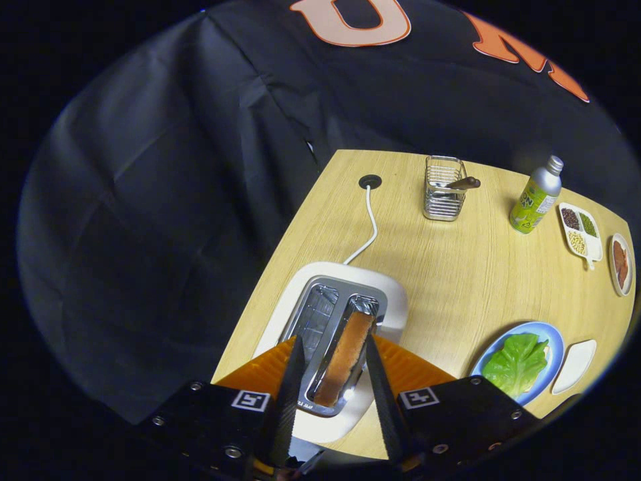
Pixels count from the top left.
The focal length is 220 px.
Does the camera see the toaster at (338,334) from a shorter distance than the spot at (167,345)?
A) No
B) Yes
=> B
How much distance lies between the worktop at (468,281) and the toaster at (338,334), point to point?
A) 10.4 in
B) 19.0 in
C) 5.7 in
=> A
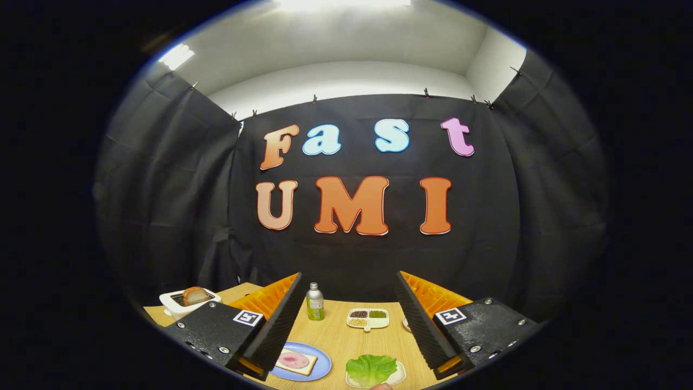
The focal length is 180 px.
Does the camera see the table at (347,335) from a shorter distance than the spot at (298,141)?
A) No
B) Yes
=> B
How much distance lies between the green bottle at (315,302) and the table at (347,335), point to point?
A) 2.5 in
B) 4.2 in
C) 12.2 in
D) 7.2 in
=> D
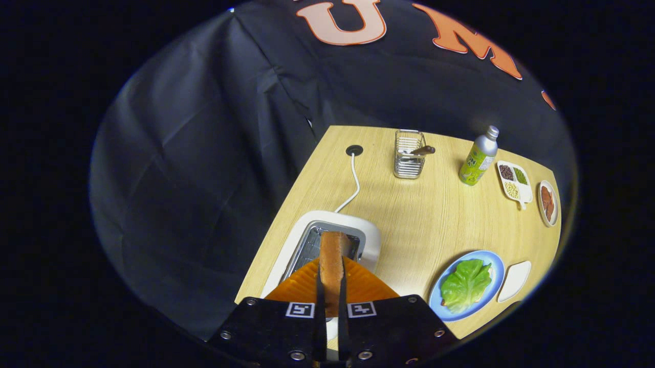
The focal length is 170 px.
Does the camera see the spot at (208,217) from a shorter distance than the spot at (424,93)?
A) Yes
B) No
=> B
How much distance lies between the white toaster at (369,234) and the spot at (289,301), point to point?
A) 14.2 in
B) 9.1 in
C) 5.8 in
=> C
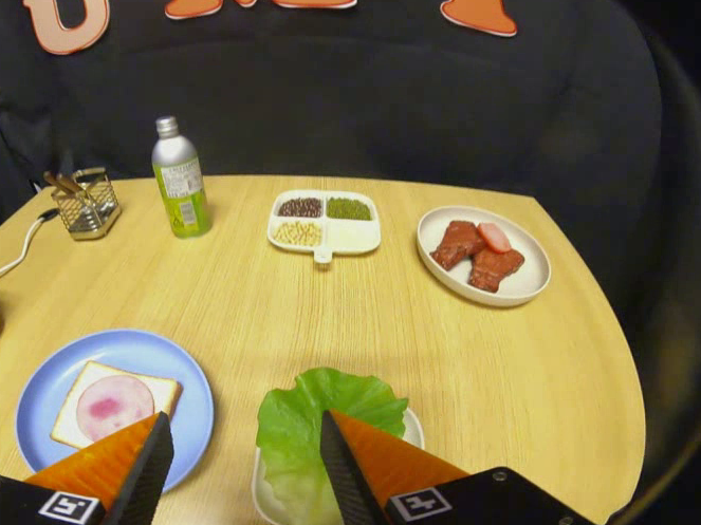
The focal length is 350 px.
Does the camera see the spot at (323,335) from a shorter distance than the spot at (34,76)?
A) No
B) Yes
=> B
How much distance lies between the desk at (248,306) and the spot at (152,220), point to point?
A) 11.4 in
B) 18.1 in
=> A
